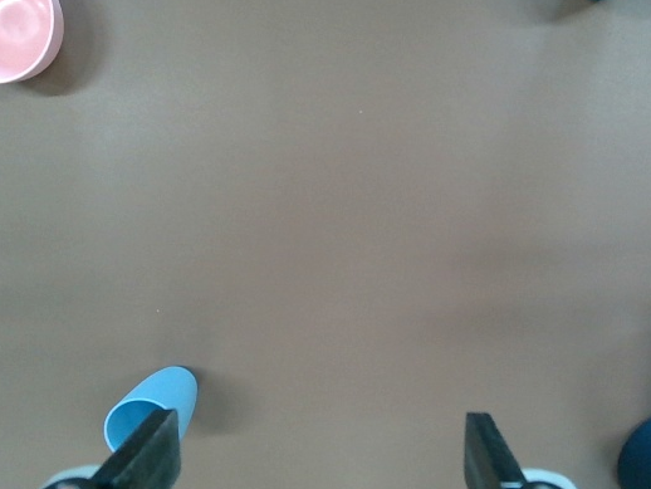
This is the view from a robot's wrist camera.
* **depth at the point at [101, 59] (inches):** 21.5
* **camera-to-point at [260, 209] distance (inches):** 22.4
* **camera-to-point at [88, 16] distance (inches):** 21.2
